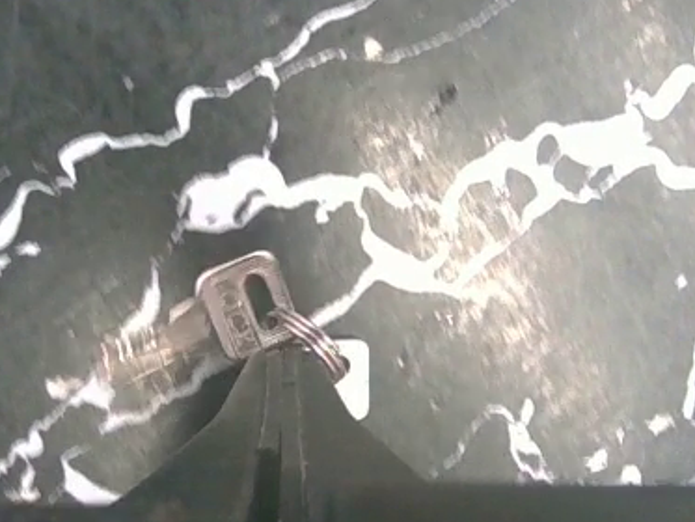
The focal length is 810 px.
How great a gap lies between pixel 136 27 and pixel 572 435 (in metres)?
0.12

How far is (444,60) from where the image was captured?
15.3 centimetres

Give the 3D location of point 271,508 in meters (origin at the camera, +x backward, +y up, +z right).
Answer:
(-0.076, -0.023, -0.007)

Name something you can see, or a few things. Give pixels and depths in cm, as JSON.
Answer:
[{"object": "key", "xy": [222, 317], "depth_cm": 15.4}]

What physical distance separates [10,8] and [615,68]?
0.11 m

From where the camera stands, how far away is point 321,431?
0.10 m

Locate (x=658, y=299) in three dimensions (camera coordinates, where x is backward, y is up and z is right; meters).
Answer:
(-0.161, -0.007, 0.060)

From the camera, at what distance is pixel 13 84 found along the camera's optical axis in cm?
14.7

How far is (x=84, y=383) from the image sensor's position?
0.504ft

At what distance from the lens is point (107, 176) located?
0.493ft

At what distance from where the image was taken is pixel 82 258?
0.496 feet

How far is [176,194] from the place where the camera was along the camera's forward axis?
0.497ft

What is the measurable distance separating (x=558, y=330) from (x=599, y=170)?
32 mm

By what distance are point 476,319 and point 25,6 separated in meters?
0.10

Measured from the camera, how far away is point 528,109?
6.11 inches
